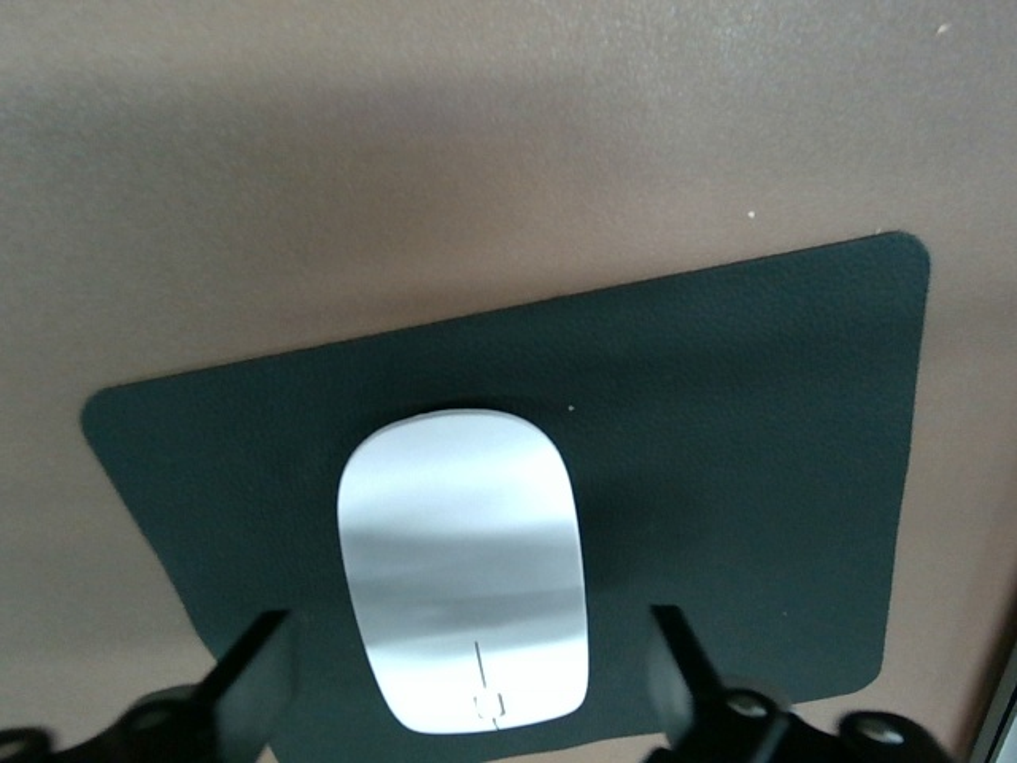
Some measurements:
The estimated width of the mouse at (456,517) is 6 cm.
